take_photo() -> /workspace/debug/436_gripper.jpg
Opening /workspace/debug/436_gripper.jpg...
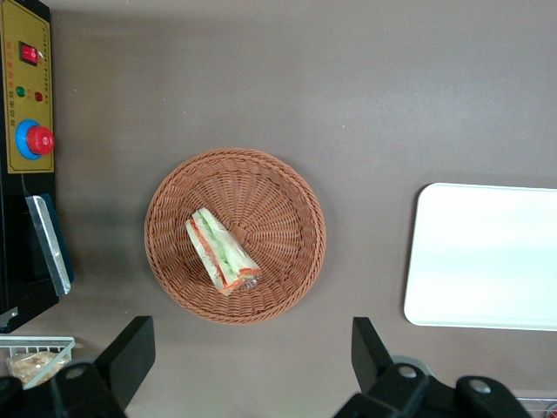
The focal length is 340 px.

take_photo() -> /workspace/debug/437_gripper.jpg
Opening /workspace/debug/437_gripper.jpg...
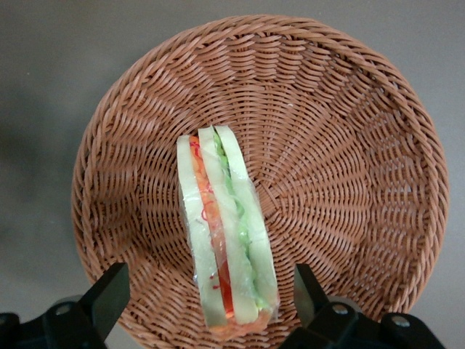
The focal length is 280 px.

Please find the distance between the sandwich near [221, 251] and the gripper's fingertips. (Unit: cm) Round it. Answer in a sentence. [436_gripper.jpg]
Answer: I estimate 36cm.
